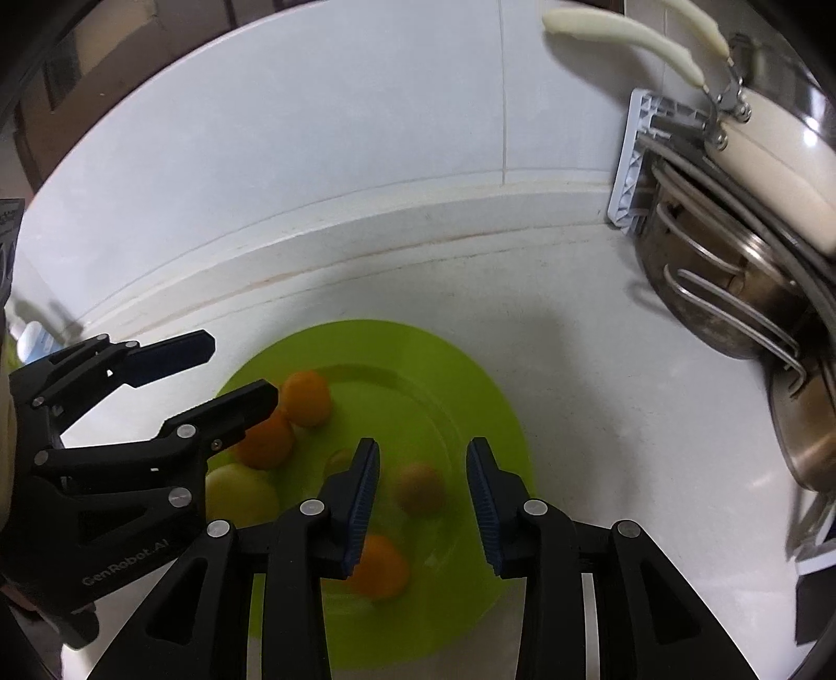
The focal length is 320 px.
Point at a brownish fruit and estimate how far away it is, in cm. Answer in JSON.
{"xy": [421, 489], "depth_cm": 15.1}
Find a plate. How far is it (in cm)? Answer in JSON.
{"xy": [471, 398], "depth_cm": 18.5}
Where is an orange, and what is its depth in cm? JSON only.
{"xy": [382, 568], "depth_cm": 12.4}
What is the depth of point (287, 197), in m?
0.243
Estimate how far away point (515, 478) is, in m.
0.092
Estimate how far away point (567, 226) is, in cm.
29.8
